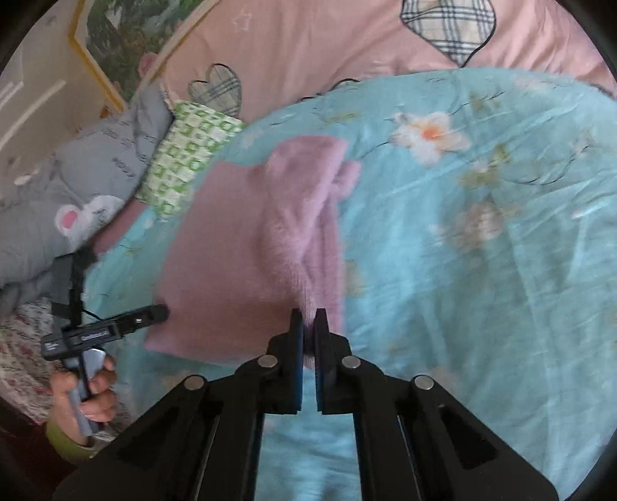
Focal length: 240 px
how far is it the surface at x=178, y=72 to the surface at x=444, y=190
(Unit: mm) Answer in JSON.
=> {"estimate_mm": 706}
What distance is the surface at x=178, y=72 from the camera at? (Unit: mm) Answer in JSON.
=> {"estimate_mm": 439}
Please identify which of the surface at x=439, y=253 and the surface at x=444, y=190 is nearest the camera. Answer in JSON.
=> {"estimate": "surface at x=439, y=253"}
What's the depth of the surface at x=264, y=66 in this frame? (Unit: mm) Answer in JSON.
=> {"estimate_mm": 381}
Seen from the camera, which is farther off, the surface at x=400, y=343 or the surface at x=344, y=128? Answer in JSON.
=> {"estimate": "surface at x=344, y=128"}
